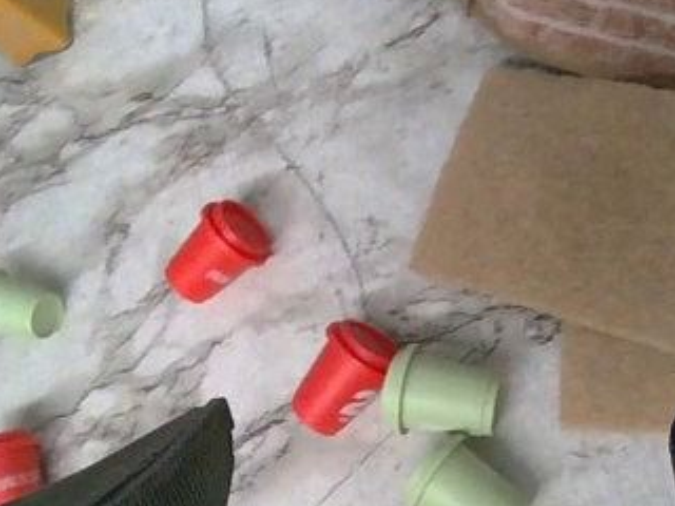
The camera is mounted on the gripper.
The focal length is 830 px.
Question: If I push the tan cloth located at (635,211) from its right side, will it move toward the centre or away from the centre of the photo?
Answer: Toward the centre

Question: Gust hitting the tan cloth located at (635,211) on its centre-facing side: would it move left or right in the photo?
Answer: Right

